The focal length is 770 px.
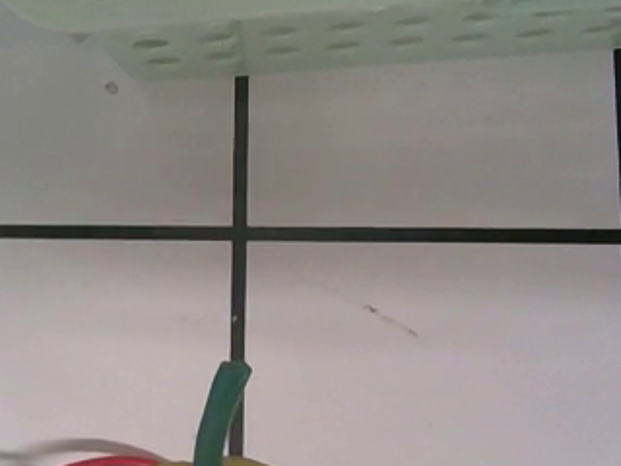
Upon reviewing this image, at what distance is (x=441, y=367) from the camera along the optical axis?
8.07 inches

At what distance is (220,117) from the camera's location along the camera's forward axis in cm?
21.1

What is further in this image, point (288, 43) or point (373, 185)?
point (373, 185)

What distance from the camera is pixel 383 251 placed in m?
0.208

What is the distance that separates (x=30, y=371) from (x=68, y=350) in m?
0.013

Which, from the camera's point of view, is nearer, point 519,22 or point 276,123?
point 519,22

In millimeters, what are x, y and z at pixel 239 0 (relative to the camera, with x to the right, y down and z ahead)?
(-12, -40, 131)

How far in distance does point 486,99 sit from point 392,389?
8.0 cm

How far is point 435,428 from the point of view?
0.203 meters

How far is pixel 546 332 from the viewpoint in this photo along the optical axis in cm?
20.6

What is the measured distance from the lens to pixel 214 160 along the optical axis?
21.0 cm

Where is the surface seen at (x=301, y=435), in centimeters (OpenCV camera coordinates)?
(-0.3, 5.3, 20.3)

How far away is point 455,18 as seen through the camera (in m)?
0.174

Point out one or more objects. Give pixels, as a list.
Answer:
- green cable [224,426]

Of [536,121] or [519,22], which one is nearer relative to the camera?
[519,22]

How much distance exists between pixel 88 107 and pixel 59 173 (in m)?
0.021

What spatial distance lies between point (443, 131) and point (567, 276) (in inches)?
1.92

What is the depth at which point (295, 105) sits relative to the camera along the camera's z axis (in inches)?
8.35
